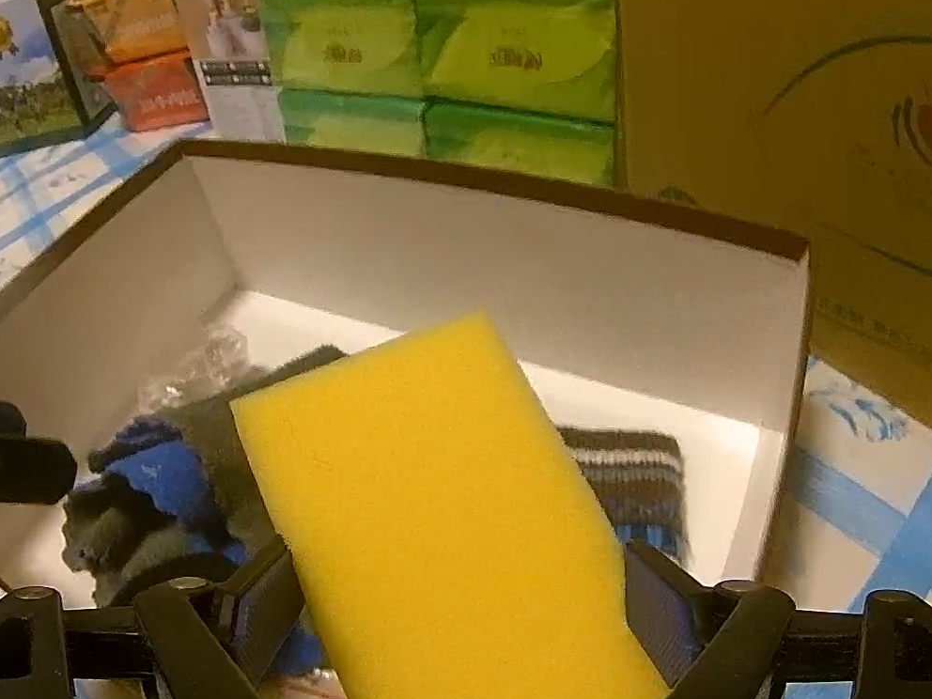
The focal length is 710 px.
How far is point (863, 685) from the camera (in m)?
0.063
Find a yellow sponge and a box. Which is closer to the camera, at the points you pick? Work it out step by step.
Yellow sponge: at (461, 566), depth ≈ 13.2 cm
Box: at (921, 49), depth ≈ 20.8 cm
Comparison: 13.2 < 20.8
Answer: yellow sponge
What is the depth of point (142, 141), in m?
0.667
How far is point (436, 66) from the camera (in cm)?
42.0
